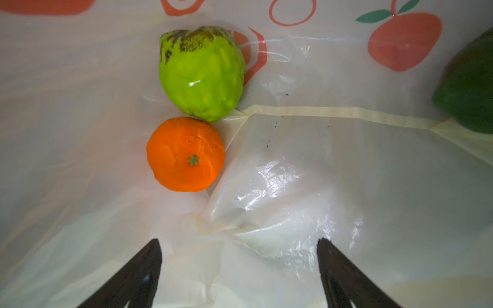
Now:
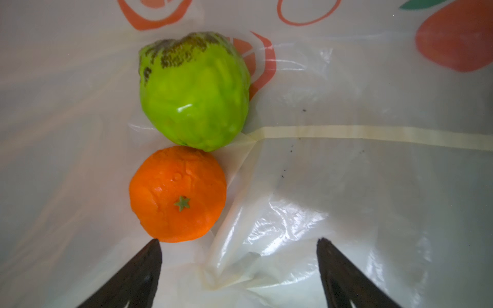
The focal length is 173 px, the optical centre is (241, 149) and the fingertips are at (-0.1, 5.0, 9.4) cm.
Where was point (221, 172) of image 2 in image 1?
[221, 140]
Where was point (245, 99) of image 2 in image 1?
[240, 81]
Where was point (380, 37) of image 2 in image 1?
[344, 41]
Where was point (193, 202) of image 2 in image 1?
[202, 160]
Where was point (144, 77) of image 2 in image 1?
[165, 58]
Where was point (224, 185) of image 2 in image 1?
[223, 149]
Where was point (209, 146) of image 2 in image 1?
[211, 116]
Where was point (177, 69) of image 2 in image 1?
[191, 53]
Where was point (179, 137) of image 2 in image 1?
[188, 106]
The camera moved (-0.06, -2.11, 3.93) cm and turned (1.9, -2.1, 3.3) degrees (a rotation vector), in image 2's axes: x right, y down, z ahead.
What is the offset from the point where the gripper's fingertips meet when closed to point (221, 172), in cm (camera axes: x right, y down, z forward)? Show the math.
Same point in image 1: (221, 140)
Lens distortion: small
With the camera's turn undone = (221, 140) rotated by (-1.9, 2.1, -3.3) degrees = (227, 147)
Parallax in y = 147 − 172 = -25 px
Pixels from centre = 147 − 149 = -2 px
Depth = (focal length × move down − pixels from centre × move ahead) / parallax = (173 × (-2.11) − (-2) × 3.93) / (-25) = (-365.03 − (-7.86)) / (-25) = -357.17 / (-25) = 14.3 cm
Right of the camera = (x − centre x) × depth / focal length = (221 − 241) × 14.3 / 173 = -1.7 cm
Down from the camera = (y − centre y) × depth / focal length = (172 − 149) × 14.3 / 173 = 1.9 cm
Offset = (right, down, depth) − fingertips = (-1.7, 1.9, 14.3) − (-0.1, 5.0, 9.4) = (-1.6, -3.1, 4.9) cm
If I closed now, would that point be between the fingertips? no
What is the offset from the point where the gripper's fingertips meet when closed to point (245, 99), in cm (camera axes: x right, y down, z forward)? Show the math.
Same point in image 1: (240, 81)
Lens distortion: small, but non-square pixels can throw off triangulation
Depth ≈ 12.2 cm
Right of the camera ≈ 0.3 cm
Down from the camera ≈ -3.3 cm
Offset = (right, down, depth) − fingertips = (0.3, -3.3, 12.2) − (-0.1, 5.0, 9.4) = (0.4, -8.3, 2.8) cm
If I closed now, would that point be between the fingertips? no
